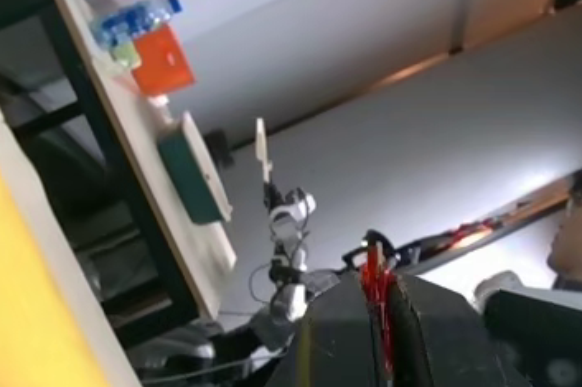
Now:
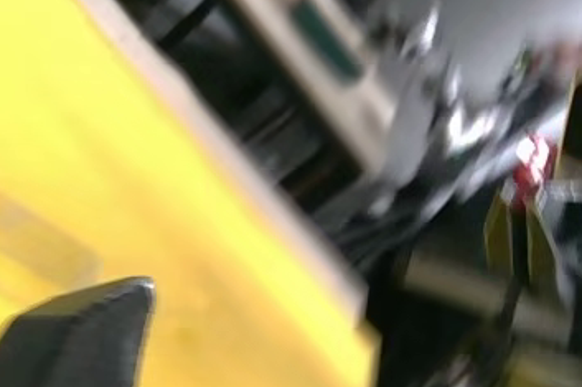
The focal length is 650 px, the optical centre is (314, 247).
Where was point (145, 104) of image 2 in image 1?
out of view
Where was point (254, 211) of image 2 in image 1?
[82, 338]
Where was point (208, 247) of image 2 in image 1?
[21, 374]
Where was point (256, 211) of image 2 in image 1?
[84, 339]
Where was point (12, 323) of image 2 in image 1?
on the gripper
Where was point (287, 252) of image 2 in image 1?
out of view
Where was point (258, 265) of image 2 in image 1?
out of view
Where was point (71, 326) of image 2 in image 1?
on the gripper
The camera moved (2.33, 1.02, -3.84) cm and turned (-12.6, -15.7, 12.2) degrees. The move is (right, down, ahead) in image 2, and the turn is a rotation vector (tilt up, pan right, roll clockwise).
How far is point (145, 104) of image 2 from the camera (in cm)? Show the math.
Same point in image 1: out of view, so can't triangulate
Depth by eye: about 55.0 cm
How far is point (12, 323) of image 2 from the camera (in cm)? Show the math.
Same point in image 1: it moves with the camera, so can't triangulate
Depth by eye: about 7.5 cm
